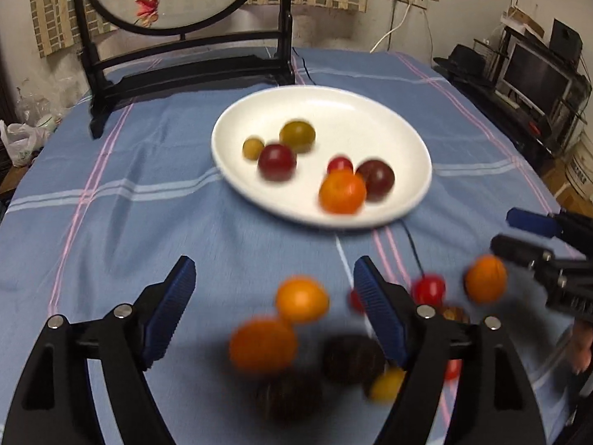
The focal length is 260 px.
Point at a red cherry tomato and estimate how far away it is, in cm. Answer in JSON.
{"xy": [428, 289], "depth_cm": 16.4}
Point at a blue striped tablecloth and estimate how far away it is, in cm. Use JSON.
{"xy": [120, 212], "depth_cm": 23.2}
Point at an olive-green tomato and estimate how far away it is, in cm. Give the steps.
Location: (297, 136)
Edge pixels: (284, 124), (312, 145)
Size in the image = √((312 - 284)² + (145 - 124)²) = 35 px
Actual size ≈ 4.0 cm
Distance = focal length × actual size / size in the image = 260 × 4.0 / 35 = 29.7 cm
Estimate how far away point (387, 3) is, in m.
0.838
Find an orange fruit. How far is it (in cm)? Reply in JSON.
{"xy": [342, 192], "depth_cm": 21.1}
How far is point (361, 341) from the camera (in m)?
0.144
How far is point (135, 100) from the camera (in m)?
0.402
